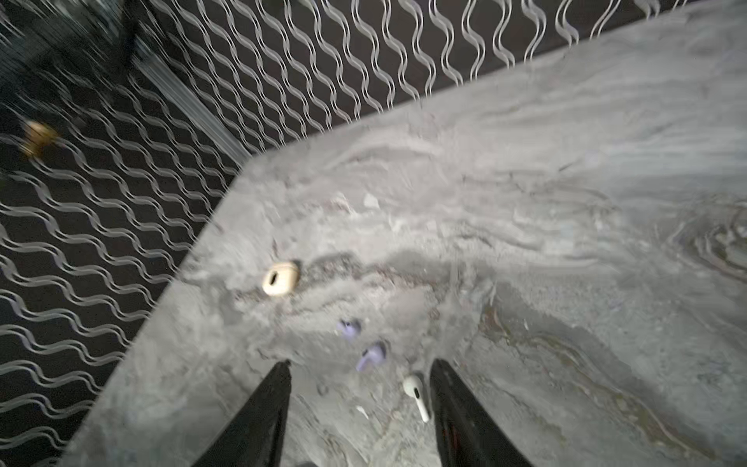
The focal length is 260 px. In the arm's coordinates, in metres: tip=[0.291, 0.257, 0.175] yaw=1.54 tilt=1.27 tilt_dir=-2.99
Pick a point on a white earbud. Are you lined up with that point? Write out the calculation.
White earbud: at (416, 394)
Going straight down, the gripper lands at: (462, 433)
Offset right in the image ~ -0.031 m
Offset up in the image ~ 0.027 m
Image right, in the arm's axes = (cos(yaw), sin(yaw)) = (cos(1.54), sin(1.54)) = (0.031, 1.000)
Image up, in the arm's axes = (-sin(yaw), cos(yaw)) = (-1.000, 0.031)
Move = offset right * image right + offset up * image up = -0.031 * (0.031, 1.000) + 0.027 * (-1.000, 0.031) = (-0.028, -0.030) m
Target = tip + move = (0.291, 0.257) + (-0.028, -0.030) = (0.263, 0.227) m
Length of the move = sqrt((-0.028)**2 + (-0.030)**2) = 0.041 m
Lined up (within 0.02 m)? 0.041 >= 0.02, so no
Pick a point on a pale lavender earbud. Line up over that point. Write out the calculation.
Pale lavender earbud: at (371, 355)
Going straight down, the gripper lands at: (462, 433)
Offset right in the image ~ -0.067 m
Offset up in the image ~ 0.060 m
Image right, in the arm's axes = (cos(yaw), sin(yaw)) = (cos(1.54), sin(1.54)) = (0.031, 1.000)
Image up, in the arm's axes = (-sin(yaw), cos(yaw)) = (-1.000, 0.031)
Move = offset right * image right + offset up * image up = -0.067 * (0.031, 1.000) + 0.060 * (-1.000, 0.031) = (-0.062, -0.065) m
Target = tip + move = (0.291, 0.257) + (-0.062, -0.065) = (0.229, 0.192) m
Length of the move = sqrt((-0.062)**2 + (-0.065)**2) = 0.090 m
Lined up before moving (within 0.02 m)? 0.090 >= 0.02, so no
